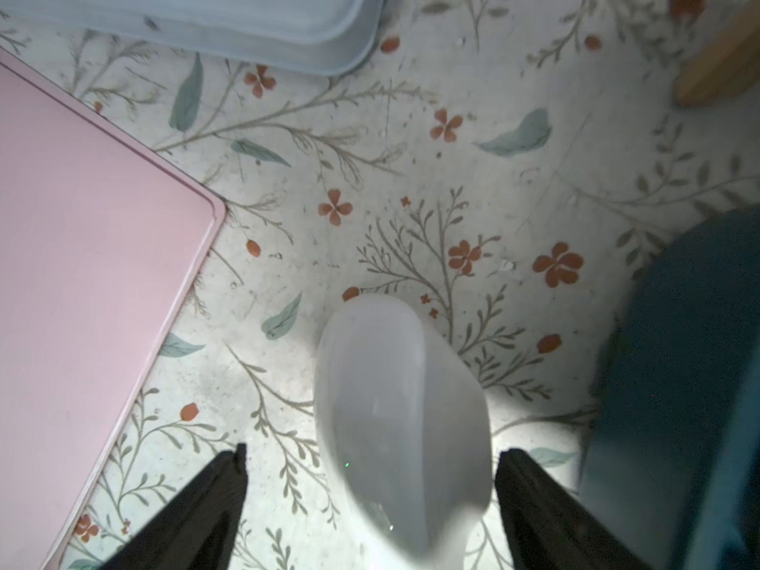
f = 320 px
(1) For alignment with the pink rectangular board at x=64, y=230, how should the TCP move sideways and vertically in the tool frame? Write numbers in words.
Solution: Left fifteen centimetres, then up four centimetres.
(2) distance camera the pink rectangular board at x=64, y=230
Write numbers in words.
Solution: Sixteen centimetres.
